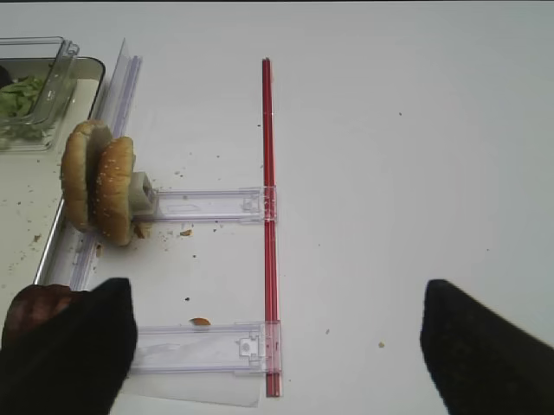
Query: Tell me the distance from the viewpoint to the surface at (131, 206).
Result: 36.5 cm
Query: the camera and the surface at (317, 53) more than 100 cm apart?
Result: no
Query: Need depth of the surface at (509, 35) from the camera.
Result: 59.0 cm
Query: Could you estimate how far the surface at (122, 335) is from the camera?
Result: 11.1 cm
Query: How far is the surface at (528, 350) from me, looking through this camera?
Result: 8.1 cm
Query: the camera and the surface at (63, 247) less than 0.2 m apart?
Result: no
